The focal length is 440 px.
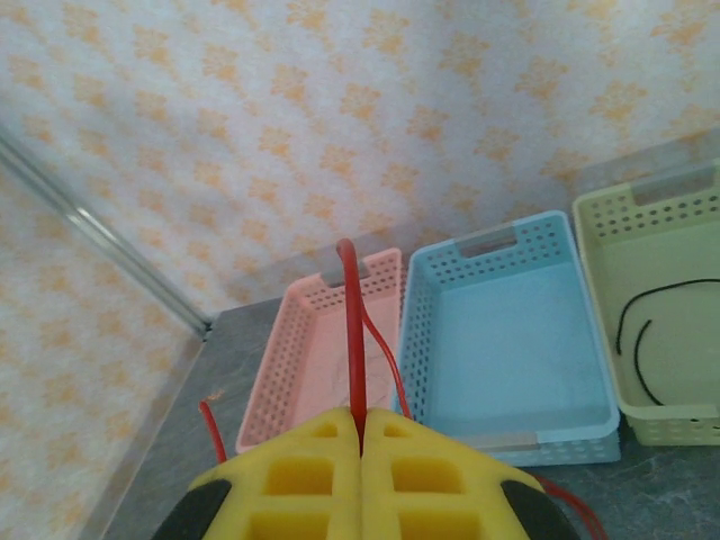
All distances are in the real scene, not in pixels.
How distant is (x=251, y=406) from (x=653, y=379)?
458 millimetres

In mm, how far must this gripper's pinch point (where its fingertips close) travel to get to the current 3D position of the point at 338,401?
538

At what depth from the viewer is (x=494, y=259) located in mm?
604

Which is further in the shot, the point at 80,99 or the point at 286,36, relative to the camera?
the point at 80,99

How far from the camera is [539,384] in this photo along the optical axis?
484 mm

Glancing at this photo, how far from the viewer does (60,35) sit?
0.585m

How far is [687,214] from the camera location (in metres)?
0.517

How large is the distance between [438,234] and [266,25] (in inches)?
14.91

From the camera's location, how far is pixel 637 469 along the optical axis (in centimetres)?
38.8

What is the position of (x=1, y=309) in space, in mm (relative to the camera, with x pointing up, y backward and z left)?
(-68, -677, 564)

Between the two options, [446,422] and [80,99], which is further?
[80,99]

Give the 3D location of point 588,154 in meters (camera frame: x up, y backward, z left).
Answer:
(0.144, -0.563, -0.289)

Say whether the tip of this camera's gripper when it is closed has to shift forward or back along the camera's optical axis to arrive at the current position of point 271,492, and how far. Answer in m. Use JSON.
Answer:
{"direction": "back", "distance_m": 0.026}

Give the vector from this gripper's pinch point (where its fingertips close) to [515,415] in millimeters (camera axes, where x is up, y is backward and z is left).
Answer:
(-126, -379, -163)

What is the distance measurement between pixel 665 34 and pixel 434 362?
447mm

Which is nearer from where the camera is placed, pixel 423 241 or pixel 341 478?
pixel 341 478

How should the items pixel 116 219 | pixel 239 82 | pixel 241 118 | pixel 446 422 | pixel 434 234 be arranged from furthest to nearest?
pixel 116 219 → pixel 434 234 → pixel 241 118 → pixel 239 82 → pixel 446 422

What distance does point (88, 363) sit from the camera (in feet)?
2.529

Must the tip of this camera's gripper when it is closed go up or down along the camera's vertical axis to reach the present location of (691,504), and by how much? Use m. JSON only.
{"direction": "down", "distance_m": 0.158}

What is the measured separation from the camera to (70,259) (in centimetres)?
78.3

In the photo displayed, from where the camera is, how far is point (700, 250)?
49.9 cm

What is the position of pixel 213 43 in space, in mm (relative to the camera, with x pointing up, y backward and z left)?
(283, -554, 192)

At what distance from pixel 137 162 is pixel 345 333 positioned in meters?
0.440

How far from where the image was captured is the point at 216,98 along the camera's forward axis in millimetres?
608

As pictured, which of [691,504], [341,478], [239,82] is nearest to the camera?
[341,478]

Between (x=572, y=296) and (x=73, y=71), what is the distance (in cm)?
74.6

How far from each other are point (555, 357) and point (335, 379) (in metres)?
0.301
